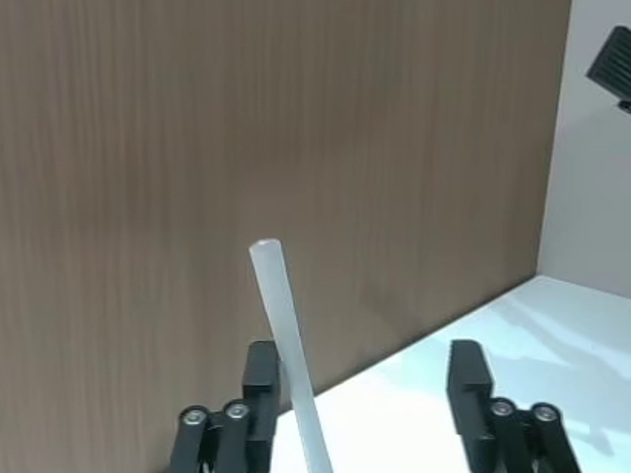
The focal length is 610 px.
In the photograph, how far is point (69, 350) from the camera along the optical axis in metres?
0.329

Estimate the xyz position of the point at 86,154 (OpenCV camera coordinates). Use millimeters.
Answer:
(-115, -41, 310)

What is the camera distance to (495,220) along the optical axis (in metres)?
0.666

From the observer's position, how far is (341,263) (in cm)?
48.4

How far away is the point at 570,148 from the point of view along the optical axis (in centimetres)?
71.9

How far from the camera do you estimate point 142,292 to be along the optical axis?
35.4cm

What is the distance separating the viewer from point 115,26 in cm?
30.4

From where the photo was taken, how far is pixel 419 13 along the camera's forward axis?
479 millimetres

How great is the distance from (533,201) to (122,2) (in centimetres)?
56.8

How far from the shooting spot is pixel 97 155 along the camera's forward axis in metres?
0.314

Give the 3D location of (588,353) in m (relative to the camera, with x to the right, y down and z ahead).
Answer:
(0.270, 0.116, 0.582)

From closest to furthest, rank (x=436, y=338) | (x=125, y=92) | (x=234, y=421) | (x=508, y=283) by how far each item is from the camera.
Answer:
1. (x=234, y=421)
2. (x=125, y=92)
3. (x=436, y=338)
4. (x=508, y=283)

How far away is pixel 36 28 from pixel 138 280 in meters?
0.142

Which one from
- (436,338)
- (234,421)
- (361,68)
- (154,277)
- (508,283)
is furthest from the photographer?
(508,283)

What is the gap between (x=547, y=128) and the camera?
70.7 centimetres

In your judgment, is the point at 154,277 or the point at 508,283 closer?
the point at 154,277

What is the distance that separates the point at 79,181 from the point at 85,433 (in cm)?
14.6

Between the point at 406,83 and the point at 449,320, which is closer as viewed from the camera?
the point at 406,83

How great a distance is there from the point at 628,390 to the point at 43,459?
0.461 meters

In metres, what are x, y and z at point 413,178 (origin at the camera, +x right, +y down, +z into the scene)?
(0.087, -0.051, 0.530)

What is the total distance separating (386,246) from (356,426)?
153mm

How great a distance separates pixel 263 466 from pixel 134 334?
9.24 inches

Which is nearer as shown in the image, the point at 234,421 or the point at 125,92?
the point at 234,421
